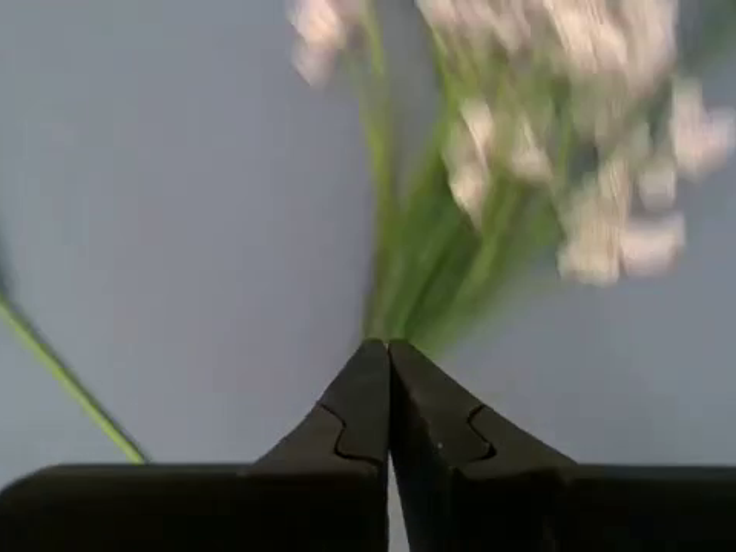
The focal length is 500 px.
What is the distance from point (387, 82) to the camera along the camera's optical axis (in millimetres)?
199

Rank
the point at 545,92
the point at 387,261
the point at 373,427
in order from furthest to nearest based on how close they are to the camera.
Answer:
the point at 387,261 → the point at 545,92 → the point at 373,427

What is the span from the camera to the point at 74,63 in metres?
0.214

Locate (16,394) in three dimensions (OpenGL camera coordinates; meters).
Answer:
(-0.202, -0.068, -0.270)

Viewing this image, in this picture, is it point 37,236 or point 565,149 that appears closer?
point 565,149

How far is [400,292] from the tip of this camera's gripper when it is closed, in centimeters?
11.2

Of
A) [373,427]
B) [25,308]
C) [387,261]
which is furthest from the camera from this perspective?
[25,308]

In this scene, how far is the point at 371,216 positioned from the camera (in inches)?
8.44

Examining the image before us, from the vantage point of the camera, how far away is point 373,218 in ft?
0.704

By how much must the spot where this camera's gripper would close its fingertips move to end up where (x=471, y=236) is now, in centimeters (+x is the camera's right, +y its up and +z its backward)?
(3.8, 3.5, -9.9)

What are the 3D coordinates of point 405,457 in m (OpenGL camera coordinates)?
(0.006, -0.031, -0.083)

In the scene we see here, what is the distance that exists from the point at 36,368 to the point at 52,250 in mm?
72

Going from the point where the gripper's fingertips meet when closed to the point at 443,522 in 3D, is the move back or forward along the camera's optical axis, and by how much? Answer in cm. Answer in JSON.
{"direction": "back", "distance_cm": 4.5}

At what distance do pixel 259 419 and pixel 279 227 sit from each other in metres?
0.101

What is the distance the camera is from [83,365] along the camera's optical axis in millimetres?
257

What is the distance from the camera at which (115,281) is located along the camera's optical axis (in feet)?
0.791

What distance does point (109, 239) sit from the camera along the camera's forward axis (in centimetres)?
23.5

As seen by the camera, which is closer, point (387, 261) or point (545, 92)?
point (545, 92)

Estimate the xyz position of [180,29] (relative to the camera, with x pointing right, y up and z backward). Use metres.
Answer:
(-0.080, 0.104, -0.204)

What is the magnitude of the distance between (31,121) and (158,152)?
0.219ft

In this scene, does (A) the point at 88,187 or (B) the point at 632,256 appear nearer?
(B) the point at 632,256

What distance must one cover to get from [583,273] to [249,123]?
0.154 metres

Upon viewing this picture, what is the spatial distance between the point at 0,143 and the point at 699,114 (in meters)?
0.304

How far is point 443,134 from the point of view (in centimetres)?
20.1

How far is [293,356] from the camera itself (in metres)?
0.238

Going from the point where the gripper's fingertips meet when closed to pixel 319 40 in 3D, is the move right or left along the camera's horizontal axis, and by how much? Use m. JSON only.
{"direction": "left", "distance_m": 0.024}

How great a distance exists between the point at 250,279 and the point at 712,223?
0.192 m
